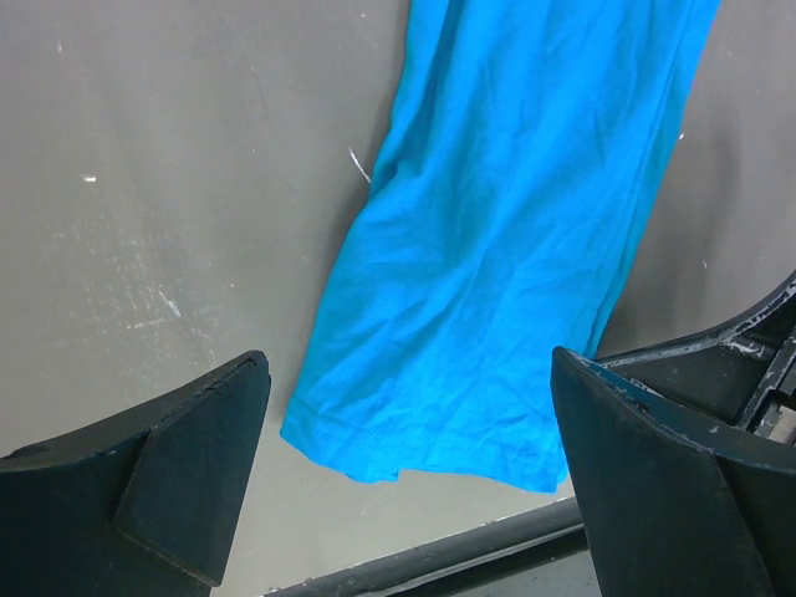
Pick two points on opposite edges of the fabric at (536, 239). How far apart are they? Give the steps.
True size ≈ 13.5 cm
Edge pixels: (371, 189), (629, 268)
Size in pixels = √((629 − 371)² + (268 − 189)²) = 270 px
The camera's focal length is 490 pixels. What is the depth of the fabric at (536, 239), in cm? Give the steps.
Distance = focal length × true size / size in pixels = 490 × 13.5 / 270 = 24.5 cm
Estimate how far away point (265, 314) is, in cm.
22.7
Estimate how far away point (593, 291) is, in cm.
24.3
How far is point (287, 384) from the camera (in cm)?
23.7
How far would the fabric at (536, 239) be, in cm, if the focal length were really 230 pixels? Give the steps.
Distance = focal length × true size / size in pixels = 230 × 13.5 / 270 = 11.5 cm
